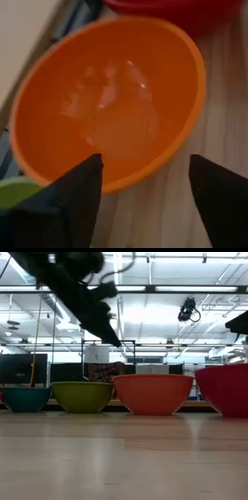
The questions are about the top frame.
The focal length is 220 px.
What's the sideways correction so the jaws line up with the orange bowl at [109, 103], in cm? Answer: About 4.2 cm to the left.
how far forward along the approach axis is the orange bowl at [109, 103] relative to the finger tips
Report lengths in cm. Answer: 20.5 cm or so.
